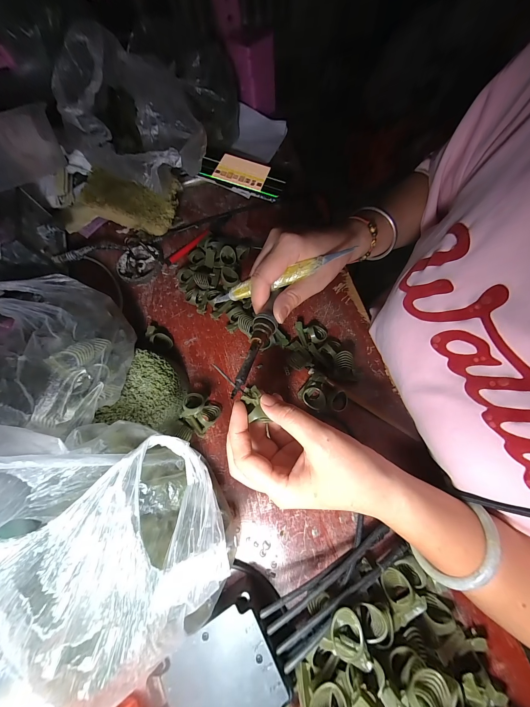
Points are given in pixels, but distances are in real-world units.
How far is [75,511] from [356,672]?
0.234 m

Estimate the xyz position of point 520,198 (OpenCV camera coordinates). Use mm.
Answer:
(166, -101, 165)

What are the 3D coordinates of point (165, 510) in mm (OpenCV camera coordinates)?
(-89, 140, 227)

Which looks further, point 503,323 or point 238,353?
point 238,353

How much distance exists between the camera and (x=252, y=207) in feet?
1.457

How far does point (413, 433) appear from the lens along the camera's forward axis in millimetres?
278

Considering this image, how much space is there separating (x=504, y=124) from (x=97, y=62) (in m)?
0.429

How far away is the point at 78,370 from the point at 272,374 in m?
0.201

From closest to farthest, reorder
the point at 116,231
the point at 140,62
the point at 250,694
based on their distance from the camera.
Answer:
the point at 250,694, the point at 140,62, the point at 116,231

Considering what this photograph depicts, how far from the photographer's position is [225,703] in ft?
0.594

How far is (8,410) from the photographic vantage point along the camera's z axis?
0.718 ft

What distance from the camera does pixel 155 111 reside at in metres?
0.345

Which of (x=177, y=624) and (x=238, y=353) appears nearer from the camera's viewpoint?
(x=177, y=624)

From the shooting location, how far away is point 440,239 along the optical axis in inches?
8.52

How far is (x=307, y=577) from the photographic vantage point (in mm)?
242

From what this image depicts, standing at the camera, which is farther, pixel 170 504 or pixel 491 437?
pixel 170 504

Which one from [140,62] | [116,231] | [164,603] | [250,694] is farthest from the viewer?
[116,231]

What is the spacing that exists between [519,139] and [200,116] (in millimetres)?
433

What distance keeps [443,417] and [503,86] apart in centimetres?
25.3

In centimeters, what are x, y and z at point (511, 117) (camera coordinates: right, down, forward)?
(18.3, -17.6, 18.9)

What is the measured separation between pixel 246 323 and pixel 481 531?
288 mm

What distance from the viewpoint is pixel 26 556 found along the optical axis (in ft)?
0.539

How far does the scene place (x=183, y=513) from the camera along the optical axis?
0.184m
